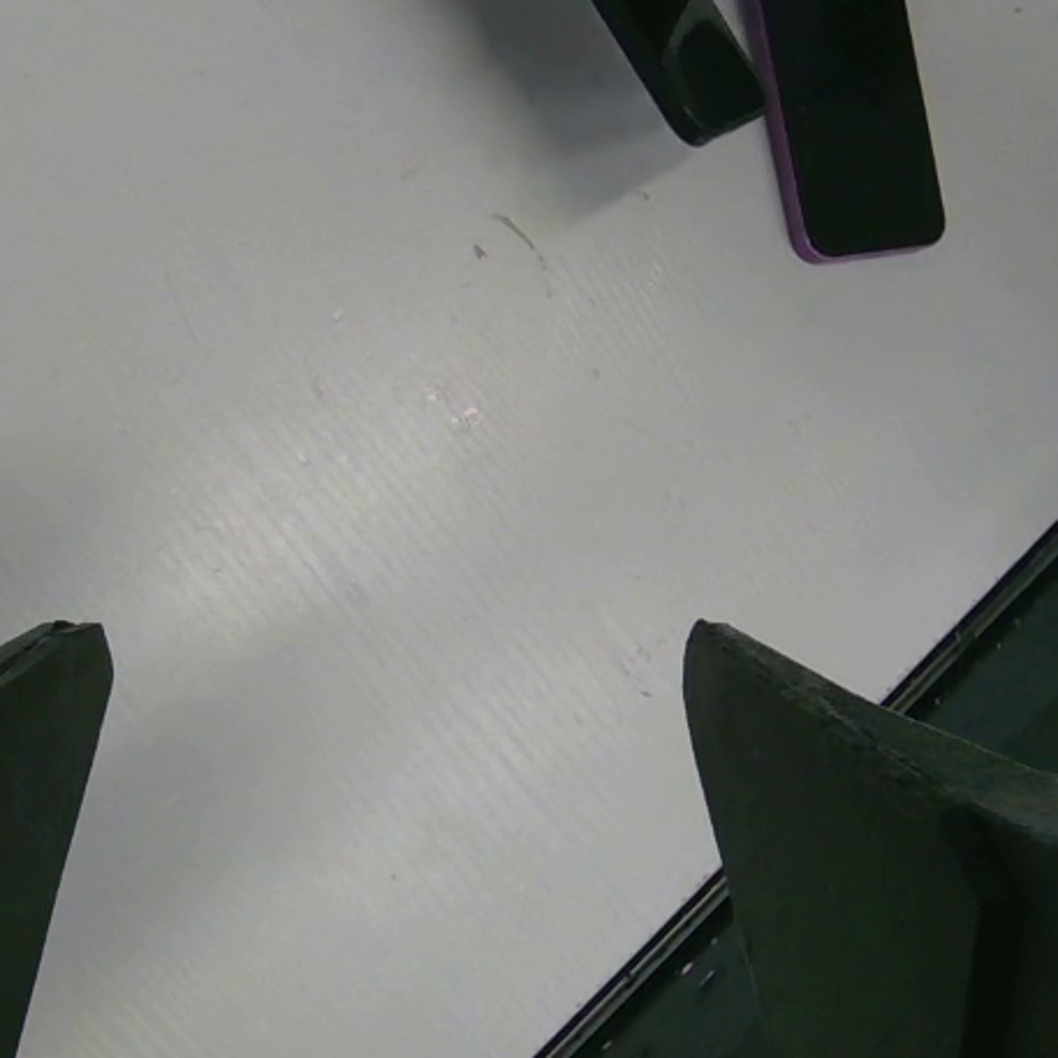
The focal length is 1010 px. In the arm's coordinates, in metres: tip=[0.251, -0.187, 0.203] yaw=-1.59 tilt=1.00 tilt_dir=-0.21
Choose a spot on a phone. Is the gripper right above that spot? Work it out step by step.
Phone: at (832, 21)
Spot straight below the gripper: (233, 634)
Error right in the picture ≈ 0.228 m
Error up in the picture ≈ 0.243 m
Picture right, in the arm's axes = (cos(yaw), sin(yaw)) = (cos(-1.59), sin(-1.59)) = (-0.019, -1.000)
Picture up, in the arm's axes = (-sin(yaw), cos(yaw)) = (1.000, -0.019)
Move = error right × picture right + error up × picture up = 0.228 × (-0.019, -1.000) + 0.243 × (1.000, -0.019) = (0.239, -0.233) m
Target = tip + move = (0.251, -0.187) + (0.239, -0.233) = (0.490, -0.420) m
Distance to move = √(0.239² + (-0.233)²) = 0.334 m
Lined up (within 0.02 m)? 0.334 ≥ 0.02, so no
